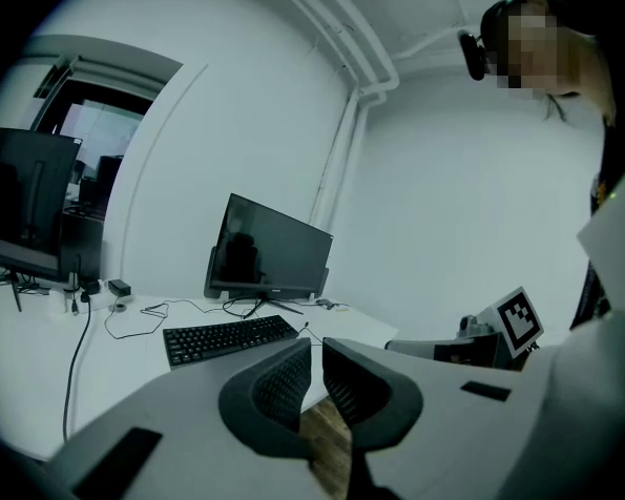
Query: Can you measure the surface at (340, 195) to the surface at (381, 246), in mm?
Result: Around 523mm
Query: Can you measure the surface at (242, 202) to the surface at (216, 142), in mm?
Result: Around 397mm
Query: Can you measure the surface at (318, 378) to the surface at (375, 147), in mm?
Result: Around 1730mm
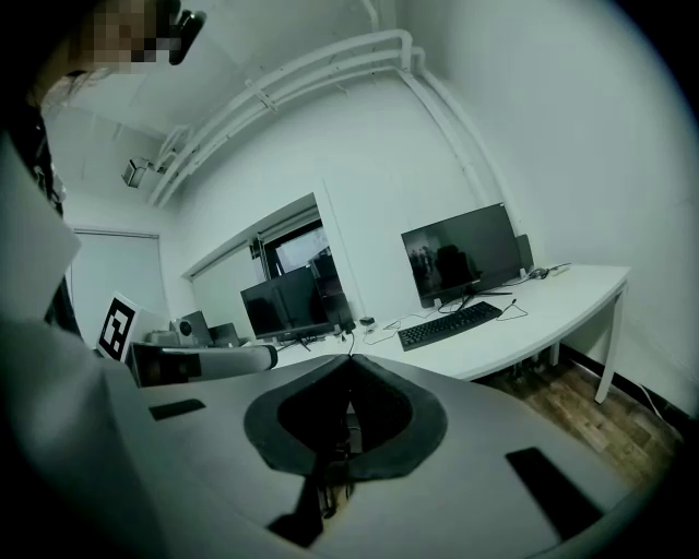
Query: Can you measure the surface at (283, 246) to the surface at (383, 128), in mm?
Result: Around 1367mm
Query: Can you measure the surface at (236, 265) to the surface at (291, 195), in mm?
Result: Around 1009mm
Query: Can you measure the surface at (410, 174) to the surface at (375, 176), in mm?
Result: Around 251mm
